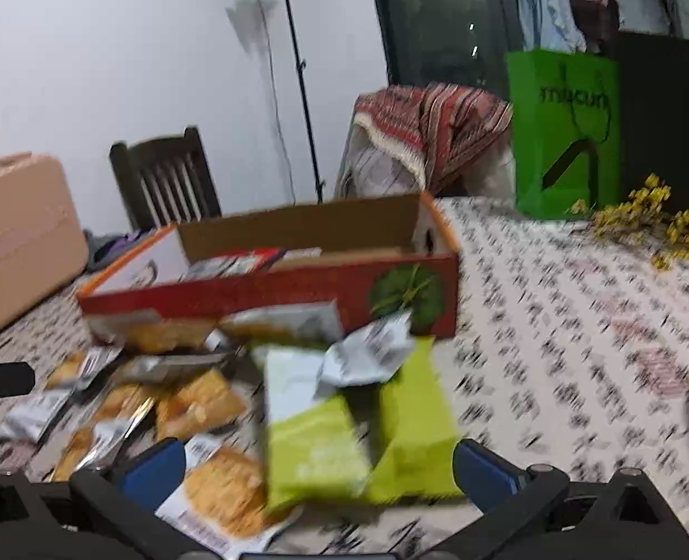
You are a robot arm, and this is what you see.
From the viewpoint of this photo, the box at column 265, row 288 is 29.7 cm away.
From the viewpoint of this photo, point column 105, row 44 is 84.6 cm away.
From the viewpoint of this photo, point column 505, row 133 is 112.2 cm away.
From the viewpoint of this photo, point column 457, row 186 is 126.3 cm away.
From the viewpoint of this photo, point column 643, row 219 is 43.2 cm away.
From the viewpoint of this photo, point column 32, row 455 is 22.2 cm away.
